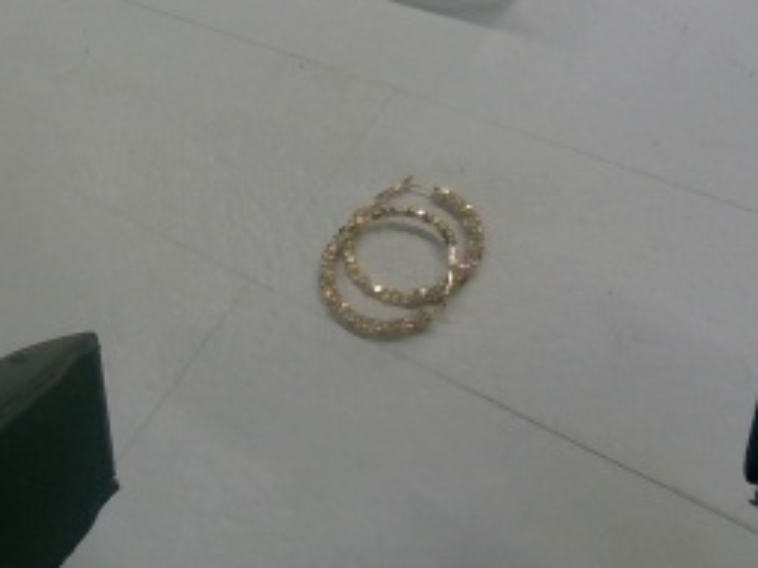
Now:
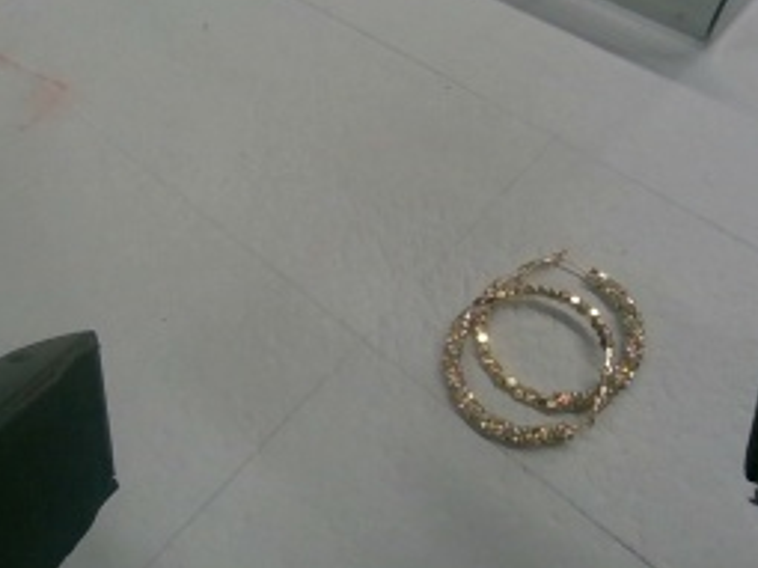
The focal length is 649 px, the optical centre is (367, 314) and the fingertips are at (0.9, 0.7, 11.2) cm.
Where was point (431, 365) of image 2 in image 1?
[311, 289]
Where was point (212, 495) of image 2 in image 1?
[139, 428]
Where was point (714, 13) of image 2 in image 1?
out of view
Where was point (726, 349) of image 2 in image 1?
[553, 230]
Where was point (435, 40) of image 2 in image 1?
[286, 28]
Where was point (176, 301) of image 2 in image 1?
[90, 281]
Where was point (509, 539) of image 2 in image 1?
[390, 412]
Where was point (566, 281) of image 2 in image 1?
[415, 201]
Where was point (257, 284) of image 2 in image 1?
[156, 253]
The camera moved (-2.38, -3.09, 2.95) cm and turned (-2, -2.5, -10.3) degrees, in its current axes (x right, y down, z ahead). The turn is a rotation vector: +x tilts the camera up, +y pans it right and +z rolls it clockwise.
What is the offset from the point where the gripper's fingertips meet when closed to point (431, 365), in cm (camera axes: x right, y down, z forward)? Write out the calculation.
Same point in image 1: (311, 289)
Lens distortion: small
With the camera's turn undone = (311, 289) rotated by (2, 2.5, 10.3) degrees = (347, 259)
Shift in y = 259 - 365 = -106 px
Pixels from centre = 259 - 314 = -55 px
Depth = (focal length * move down - pixels from centre * move ahead) / shift = (649 * (-3.09) - (-55) * 2.95) / (-106) = (-2005.41 - (-162.25)) / (-106) = -1843.16 / (-106) = 17.4 cm
Right of the camera = (x - centre x) * depth / focal length = (431 - 367) * 17.4 / 649 = 1.7 cm
Down from the camera = (y - centre y) * depth / focal length = (365 - 314) * 17.4 / 649 = 1.4 cm
Offset = (right, down, depth) - fingertips = (1.7, 1.4, 17.4) - (0.9, 0.7, 11.2) = (0.8, 0.7, 6.2) cm
Would the fingertips close on that exact spot? no
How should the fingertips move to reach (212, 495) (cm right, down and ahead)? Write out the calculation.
Same point in image 1: (139, 428)
Lens distortion: small
With the camera's turn undone = (139, 428) rotated by (2, 2.5, 10.3) degrees = (157, 364)
Shift in y = 364 - 495 = -131 px
Pixels from centre = 364 - 314 = 50 px
Depth = (focal length * move down - pixels from centre * move ahead) / shift = (649 * (-3.09) - 50 * 2.95) / (-131) = (-2005.41 - 147.5) / (-131) = -2152.91 / (-131) = 16.4 cm
Right of the camera = (x - centre x) * depth / focal length = (212 - 367) * 16.4 / 649 = -3.9 cm
Down from the camera = (y - centre y) * depth / focal length = (495 - 314) * 16.4 / 649 = 4.6 cm
Offset = (right, down, depth) - fingertips = (-3.9, 4.6, 16.4) - (0.9, 0.7, 11.2) = (-4.8, 3.9, 5.2) cm
Would the fingertips close on that exact spot? no
